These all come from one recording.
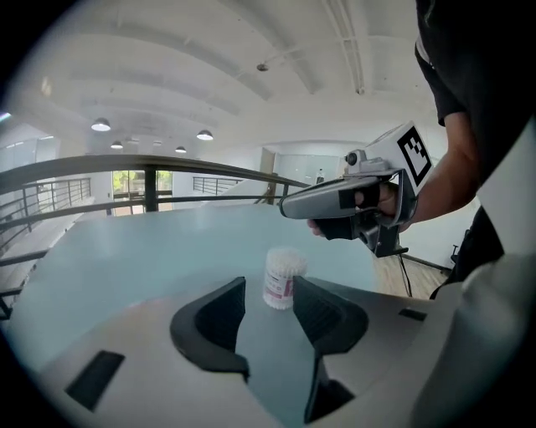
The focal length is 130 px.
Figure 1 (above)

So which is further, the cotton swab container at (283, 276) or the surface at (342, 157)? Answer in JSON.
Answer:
{"answer": "surface at (342, 157)"}
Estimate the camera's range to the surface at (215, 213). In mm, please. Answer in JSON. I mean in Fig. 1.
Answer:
{"answer_mm": 637}
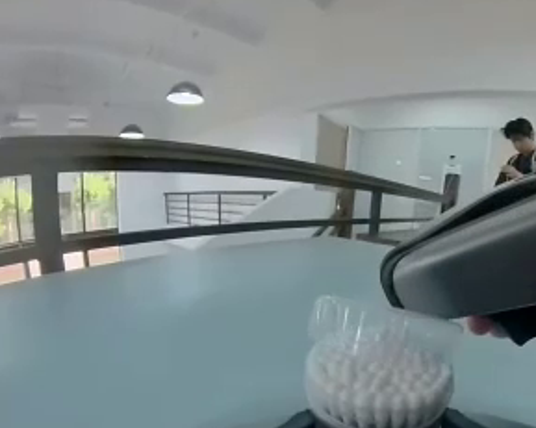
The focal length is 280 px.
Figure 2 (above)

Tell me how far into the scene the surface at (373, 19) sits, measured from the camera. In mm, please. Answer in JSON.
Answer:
{"answer_mm": 3180}
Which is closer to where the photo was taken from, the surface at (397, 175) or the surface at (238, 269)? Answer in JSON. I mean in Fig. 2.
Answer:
{"answer": "surface at (238, 269)"}
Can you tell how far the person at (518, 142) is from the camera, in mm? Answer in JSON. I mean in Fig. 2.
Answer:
{"answer_mm": 1590}
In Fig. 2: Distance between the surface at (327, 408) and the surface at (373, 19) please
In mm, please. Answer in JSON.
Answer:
{"answer_mm": 4198}
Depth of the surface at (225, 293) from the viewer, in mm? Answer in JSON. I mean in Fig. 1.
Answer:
{"answer_mm": 70}
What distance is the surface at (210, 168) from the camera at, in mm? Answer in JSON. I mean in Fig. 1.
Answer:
{"answer_mm": 757}
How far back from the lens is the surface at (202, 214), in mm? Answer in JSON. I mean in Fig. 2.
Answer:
{"answer_mm": 6087}
